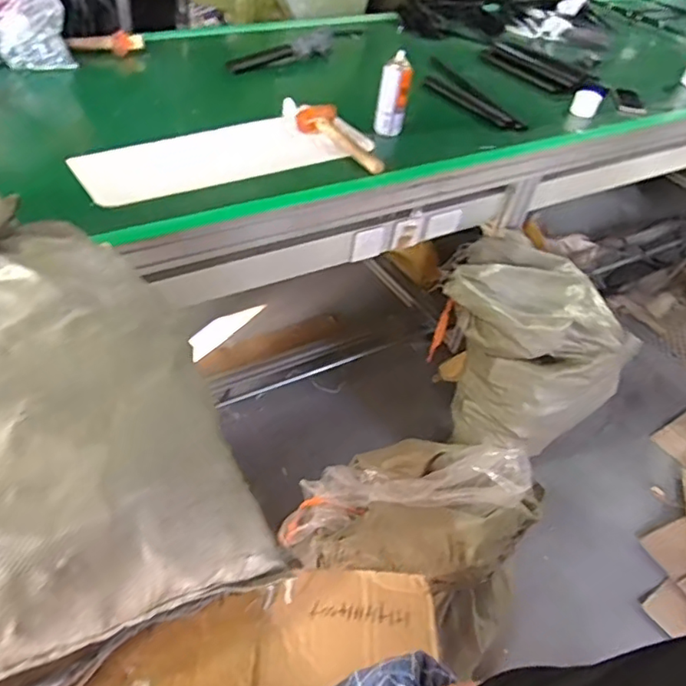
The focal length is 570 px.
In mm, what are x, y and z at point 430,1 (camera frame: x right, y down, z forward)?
(311, -1243, 2239)

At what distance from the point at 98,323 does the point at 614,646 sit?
1511 millimetres

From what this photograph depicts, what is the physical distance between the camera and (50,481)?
42.6 cm

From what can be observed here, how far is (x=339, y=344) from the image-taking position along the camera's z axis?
2.092 m

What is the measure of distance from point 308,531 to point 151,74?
1453 millimetres

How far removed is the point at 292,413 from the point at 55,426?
51.42 inches

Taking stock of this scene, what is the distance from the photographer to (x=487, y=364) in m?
1.632

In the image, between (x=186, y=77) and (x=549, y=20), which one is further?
(x=549, y=20)

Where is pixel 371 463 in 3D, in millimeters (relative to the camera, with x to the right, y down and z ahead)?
(54, 238, 1107)

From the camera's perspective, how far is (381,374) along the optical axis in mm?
1962

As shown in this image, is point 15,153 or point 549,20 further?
point 549,20

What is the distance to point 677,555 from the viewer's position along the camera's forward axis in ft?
5.235

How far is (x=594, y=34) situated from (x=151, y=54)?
1.597 m

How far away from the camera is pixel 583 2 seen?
8.012 feet

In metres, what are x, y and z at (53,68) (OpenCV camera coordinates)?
(-0.800, -0.750, 1.584)

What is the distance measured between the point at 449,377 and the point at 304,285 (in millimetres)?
622

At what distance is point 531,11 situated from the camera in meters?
2.283

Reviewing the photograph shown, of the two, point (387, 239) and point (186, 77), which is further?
point (186, 77)

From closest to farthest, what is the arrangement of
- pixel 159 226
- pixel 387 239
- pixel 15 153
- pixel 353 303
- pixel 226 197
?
pixel 159 226 < pixel 226 197 < pixel 387 239 < pixel 15 153 < pixel 353 303

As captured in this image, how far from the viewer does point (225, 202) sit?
1.264 m

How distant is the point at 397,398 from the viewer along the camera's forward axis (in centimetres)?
192.4

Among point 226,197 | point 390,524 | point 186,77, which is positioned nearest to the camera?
point 390,524

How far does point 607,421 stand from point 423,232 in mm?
991
